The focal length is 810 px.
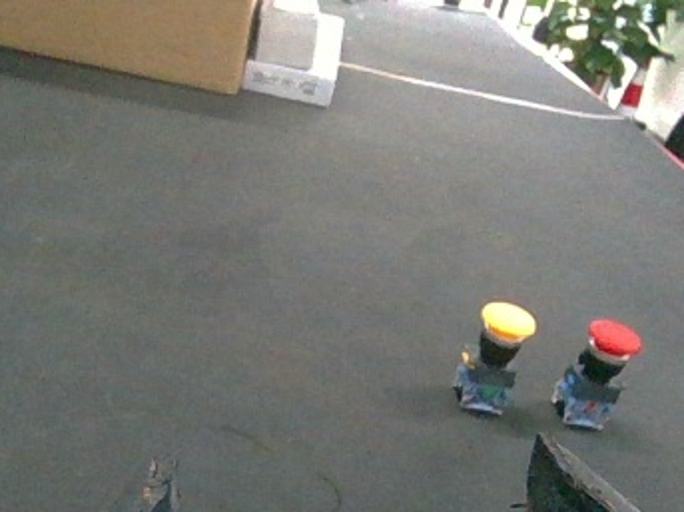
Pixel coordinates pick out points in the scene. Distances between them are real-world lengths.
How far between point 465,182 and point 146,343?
0.608 m

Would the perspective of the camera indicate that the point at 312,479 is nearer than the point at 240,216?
Yes

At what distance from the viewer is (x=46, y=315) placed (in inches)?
23.28

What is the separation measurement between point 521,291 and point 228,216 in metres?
0.304

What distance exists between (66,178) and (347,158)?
0.390m

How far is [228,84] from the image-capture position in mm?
1193

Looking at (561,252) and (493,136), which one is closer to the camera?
(561,252)

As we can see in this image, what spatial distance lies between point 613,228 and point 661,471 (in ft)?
1.703

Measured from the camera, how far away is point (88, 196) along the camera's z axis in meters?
0.795

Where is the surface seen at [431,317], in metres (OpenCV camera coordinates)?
(0.078, 0.055, 0.724)

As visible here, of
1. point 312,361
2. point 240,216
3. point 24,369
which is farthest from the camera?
point 240,216

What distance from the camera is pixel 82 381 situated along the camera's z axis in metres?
0.531

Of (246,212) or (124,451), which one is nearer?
(124,451)

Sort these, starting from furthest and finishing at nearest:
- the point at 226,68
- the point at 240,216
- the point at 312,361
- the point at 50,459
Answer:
the point at 226,68 → the point at 240,216 → the point at 312,361 → the point at 50,459

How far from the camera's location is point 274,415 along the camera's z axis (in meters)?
0.546

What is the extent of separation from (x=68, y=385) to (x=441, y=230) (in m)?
0.508

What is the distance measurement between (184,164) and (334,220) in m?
0.189

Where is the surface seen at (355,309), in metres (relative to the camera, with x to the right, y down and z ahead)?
(0.011, 0.047, 0.704)

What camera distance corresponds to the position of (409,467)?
20.77 inches

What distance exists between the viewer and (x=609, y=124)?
1.578 m

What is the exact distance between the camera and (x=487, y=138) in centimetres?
130.9

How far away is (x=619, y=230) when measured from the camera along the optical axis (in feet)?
3.471

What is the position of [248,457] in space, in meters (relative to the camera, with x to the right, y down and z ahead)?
(-0.059, 0.127, 0.501)
